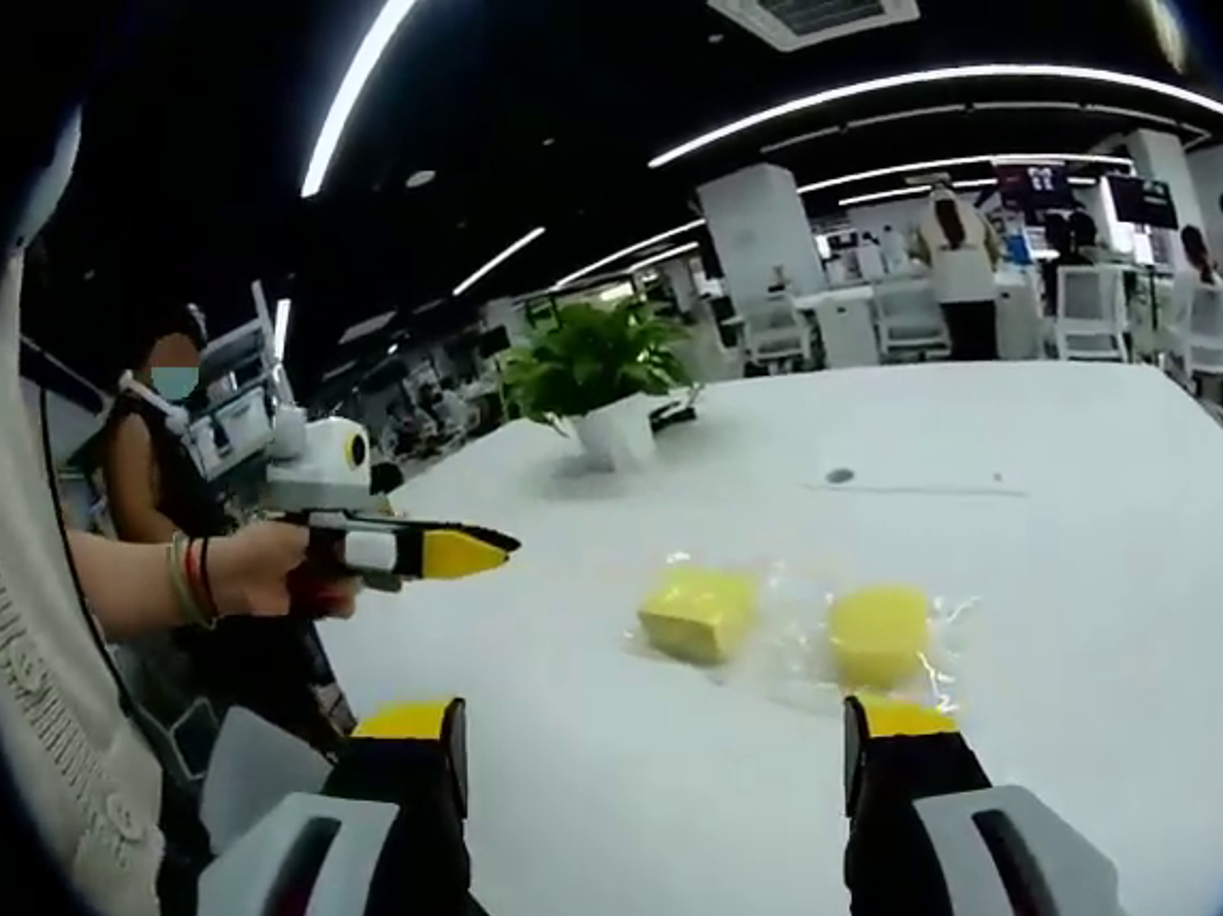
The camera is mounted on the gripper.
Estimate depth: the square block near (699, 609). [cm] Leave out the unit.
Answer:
36.3
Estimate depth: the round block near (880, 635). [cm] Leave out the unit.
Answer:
27.1
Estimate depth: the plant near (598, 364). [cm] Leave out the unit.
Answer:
74.2
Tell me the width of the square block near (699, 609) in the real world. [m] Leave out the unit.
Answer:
0.098
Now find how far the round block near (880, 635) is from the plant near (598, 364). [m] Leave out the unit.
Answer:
0.627
